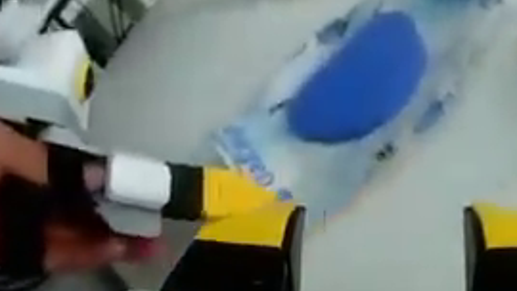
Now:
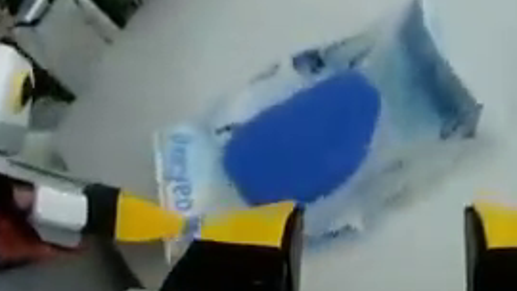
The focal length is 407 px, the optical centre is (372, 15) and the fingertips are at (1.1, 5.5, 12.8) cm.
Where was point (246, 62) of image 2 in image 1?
[231, 93]
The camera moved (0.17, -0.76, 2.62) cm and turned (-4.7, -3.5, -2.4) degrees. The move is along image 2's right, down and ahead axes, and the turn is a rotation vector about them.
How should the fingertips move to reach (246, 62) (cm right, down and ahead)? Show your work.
Same point in image 1: (231, 93)
Lens distortion: too large to triangulate
Depth ≈ 31.8 cm
Right of the camera ≈ -10.3 cm
Down from the camera ≈ 3.8 cm
Offset = (right, down, depth) − fingertips = (-10.3, 3.8, 31.8) − (1.1, 5.5, 12.8) = (-11.4, -1.7, 19.0) cm
Between the fingers? no
